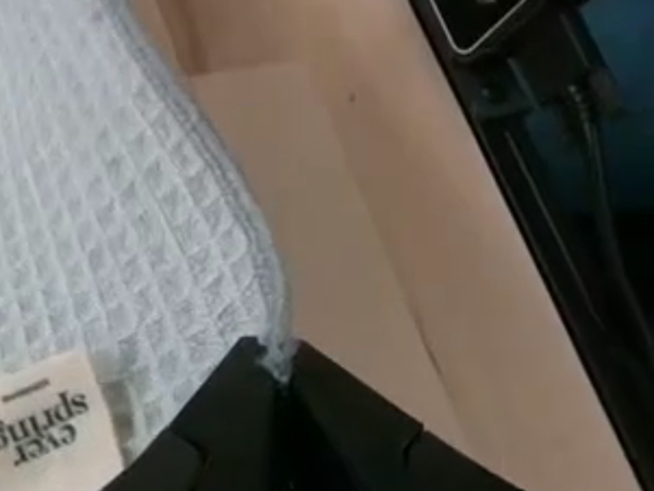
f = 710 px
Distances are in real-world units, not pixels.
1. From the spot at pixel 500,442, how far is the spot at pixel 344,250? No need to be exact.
77 mm
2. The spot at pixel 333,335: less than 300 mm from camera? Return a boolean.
true
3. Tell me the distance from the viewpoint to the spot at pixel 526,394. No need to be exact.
240 mm
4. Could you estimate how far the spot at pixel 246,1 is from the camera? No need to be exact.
251 mm
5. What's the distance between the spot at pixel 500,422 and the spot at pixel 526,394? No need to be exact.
15 mm
